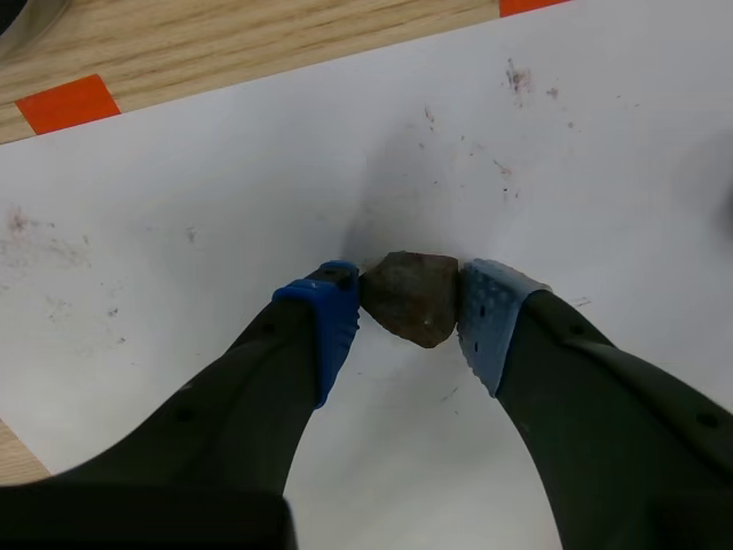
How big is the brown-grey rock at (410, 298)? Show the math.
Actual span: about 2.8 cm
Opposite edges: (360, 295), (457, 302)
Apparent span = sqrt((457 - 360)^2 + (302 - 295)^2) = 97 px
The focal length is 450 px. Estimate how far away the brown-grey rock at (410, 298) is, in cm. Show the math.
Depth = focal length * actual span / apparent span = 450 * 2.8 / 97 = 13.0 cm
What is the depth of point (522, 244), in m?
0.116
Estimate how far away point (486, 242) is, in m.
0.115
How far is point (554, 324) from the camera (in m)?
0.097
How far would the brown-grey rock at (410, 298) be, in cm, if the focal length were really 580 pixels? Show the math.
Depth = focal length * actual span / apparent span = 580 * 2.8 / 97 = 16.7 cm
